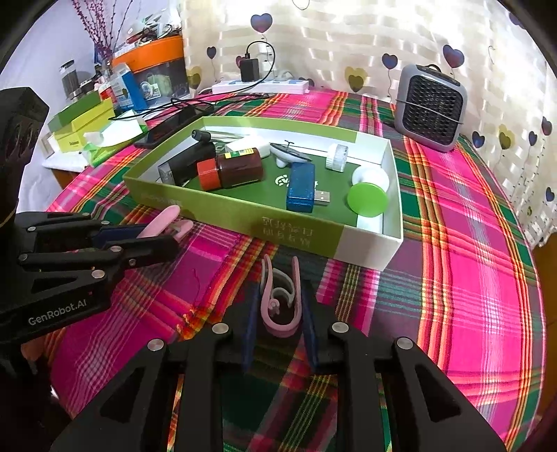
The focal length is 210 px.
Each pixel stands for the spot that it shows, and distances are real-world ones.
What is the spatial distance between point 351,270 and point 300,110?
31.5 centimetres

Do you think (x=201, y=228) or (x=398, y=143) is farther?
(x=398, y=143)

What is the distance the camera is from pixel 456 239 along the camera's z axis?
148 mm

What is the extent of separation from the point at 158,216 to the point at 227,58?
63.2 centimetres

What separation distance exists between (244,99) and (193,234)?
1.228ft

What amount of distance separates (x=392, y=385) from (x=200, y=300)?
4.61 inches

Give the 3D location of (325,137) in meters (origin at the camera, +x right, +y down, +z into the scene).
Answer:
(0.054, -0.107, 0.217)

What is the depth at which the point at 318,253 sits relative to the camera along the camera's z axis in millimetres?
142

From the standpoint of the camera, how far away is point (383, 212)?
5.98 inches

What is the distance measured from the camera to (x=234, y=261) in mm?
145

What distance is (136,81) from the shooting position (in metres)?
0.412

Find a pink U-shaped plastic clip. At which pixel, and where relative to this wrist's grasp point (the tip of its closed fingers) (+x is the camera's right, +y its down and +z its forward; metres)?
(282, 330), offset (0.001, 0.011, -0.031)

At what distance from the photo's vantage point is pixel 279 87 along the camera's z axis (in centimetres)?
42.4

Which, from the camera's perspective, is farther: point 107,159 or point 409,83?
point 107,159

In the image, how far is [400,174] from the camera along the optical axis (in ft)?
0.692

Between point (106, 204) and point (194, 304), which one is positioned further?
point (106, 204)

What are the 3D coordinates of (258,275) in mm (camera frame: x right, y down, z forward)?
(-12, 28, 139)

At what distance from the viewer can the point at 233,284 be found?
0.440ft
